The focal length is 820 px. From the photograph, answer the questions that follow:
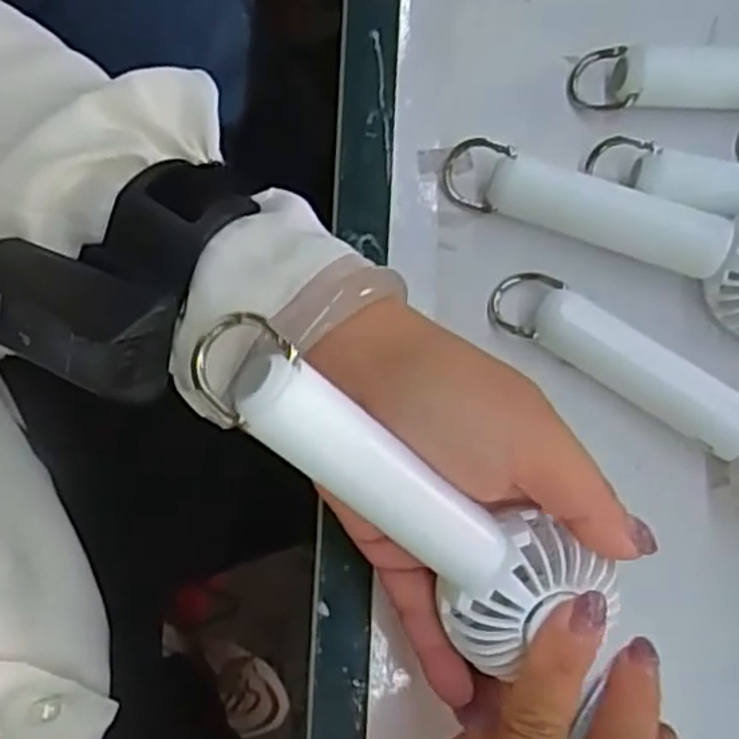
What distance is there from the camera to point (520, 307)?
35.0cm

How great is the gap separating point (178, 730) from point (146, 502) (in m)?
0.28

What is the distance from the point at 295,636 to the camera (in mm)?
1011

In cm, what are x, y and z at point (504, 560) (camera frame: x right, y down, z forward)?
(4.0, 5.9, 25.2)

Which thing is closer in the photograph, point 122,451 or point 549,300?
point 549,300

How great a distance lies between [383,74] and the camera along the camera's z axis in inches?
14.84

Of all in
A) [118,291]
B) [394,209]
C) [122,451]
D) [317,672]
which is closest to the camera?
[118,291]

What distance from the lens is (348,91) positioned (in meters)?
0.37

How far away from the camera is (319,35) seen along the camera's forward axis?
1032 mm

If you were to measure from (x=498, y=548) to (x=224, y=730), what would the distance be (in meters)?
0.53

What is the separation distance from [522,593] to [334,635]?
0.309ft

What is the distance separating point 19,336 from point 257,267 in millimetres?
74

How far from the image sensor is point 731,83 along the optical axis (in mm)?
376

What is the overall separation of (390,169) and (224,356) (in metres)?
0.15

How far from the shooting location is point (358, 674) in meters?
0.31

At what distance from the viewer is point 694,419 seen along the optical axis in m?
0.33

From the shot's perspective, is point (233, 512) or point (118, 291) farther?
point (233, 512)

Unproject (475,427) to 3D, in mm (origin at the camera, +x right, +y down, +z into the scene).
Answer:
(29, 17, 232)

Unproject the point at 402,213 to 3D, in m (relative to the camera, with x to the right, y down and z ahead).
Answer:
(0.013, -0.066, 0.359)

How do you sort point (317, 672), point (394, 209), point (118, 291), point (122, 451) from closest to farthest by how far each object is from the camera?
point (118, 291) < point (317, 672) < point (394, 209) < point (122, 451)

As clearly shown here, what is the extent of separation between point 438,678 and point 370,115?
0.23m

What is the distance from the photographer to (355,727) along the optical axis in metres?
0.31

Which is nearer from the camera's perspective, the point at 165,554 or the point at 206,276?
the point at 206,276
